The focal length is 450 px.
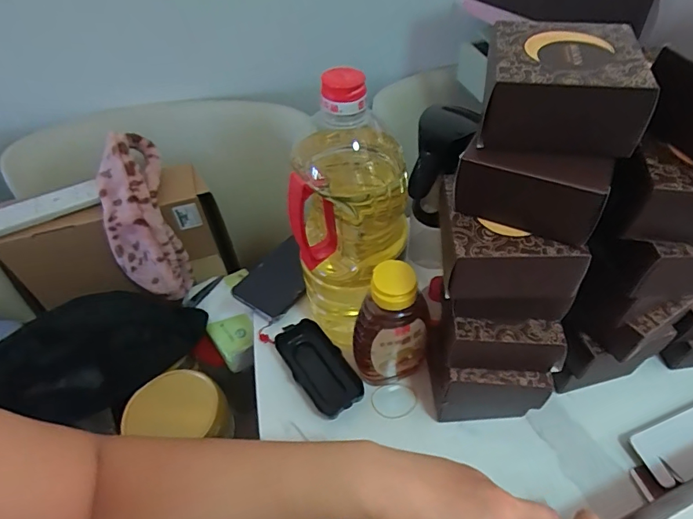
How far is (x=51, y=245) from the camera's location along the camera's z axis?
1.933 feet

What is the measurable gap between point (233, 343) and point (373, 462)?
35.3cm

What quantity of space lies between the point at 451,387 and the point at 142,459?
24.6cm

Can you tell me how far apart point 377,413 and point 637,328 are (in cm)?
24.7

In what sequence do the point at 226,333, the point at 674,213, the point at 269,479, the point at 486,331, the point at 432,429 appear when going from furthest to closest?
the point at 226,333 → the point at 432,429 → the point at 486,331 → the point at 269,479 → the point at 674,213

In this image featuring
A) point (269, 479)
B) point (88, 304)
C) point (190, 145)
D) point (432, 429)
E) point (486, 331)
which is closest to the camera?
point (269, 479)

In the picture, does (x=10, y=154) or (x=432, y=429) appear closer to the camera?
(x=432, y=429)

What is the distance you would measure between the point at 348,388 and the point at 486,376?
151 mm

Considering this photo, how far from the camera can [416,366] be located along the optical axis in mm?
476

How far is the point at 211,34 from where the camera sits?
1.703 ft

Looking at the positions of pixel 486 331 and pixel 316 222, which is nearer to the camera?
pixel 486 331

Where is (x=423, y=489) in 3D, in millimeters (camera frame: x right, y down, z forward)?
(51, 153, 300)

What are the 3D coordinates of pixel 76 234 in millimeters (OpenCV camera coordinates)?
(-343, -31, 589)

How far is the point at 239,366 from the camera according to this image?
63.9 cm

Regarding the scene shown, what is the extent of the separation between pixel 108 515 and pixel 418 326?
267 millimetres

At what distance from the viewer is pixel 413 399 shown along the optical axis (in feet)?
1.523

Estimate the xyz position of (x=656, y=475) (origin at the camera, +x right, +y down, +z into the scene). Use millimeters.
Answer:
(276, 192, 394)

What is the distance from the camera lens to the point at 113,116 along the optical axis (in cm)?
74.2

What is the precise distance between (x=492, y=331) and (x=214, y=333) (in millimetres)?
411

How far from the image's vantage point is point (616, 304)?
332mm

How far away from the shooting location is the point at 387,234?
1.424 feet

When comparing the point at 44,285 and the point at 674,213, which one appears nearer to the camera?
the point at 674,213

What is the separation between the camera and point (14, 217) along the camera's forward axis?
57.8 centimetres
